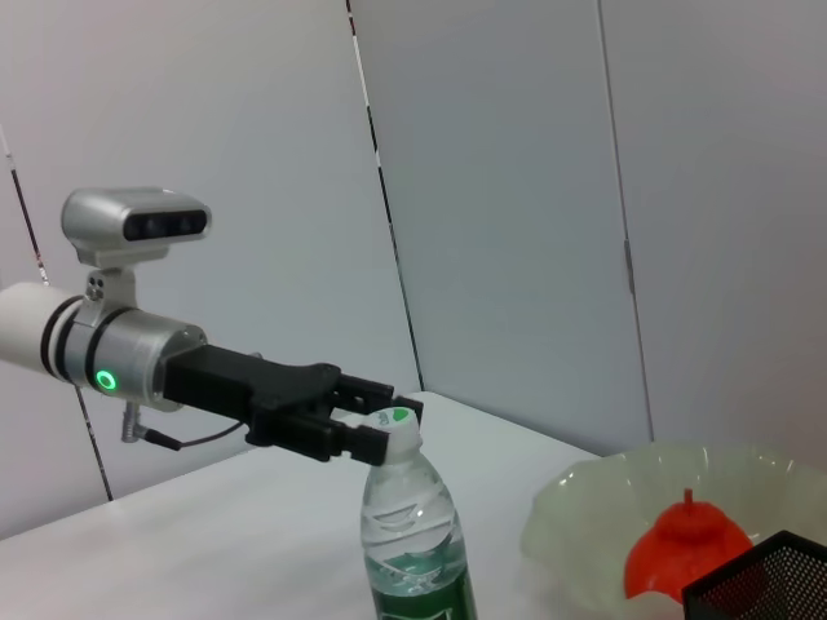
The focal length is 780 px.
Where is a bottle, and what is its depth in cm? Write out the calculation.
Position in the image: (414, 536)
Endpoints: (361, 524), (455, 509)
Size in pixels = √((455 − 361)² + (524 − 509)²) = 95 px
Real size ≈ 5.6 cm
Depth = focal length × real size / size in pixels = 780 × 5.6 / 95 = 46.0 cm
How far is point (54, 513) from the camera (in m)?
0.864
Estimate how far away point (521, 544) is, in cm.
53.3
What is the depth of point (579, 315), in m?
0.751
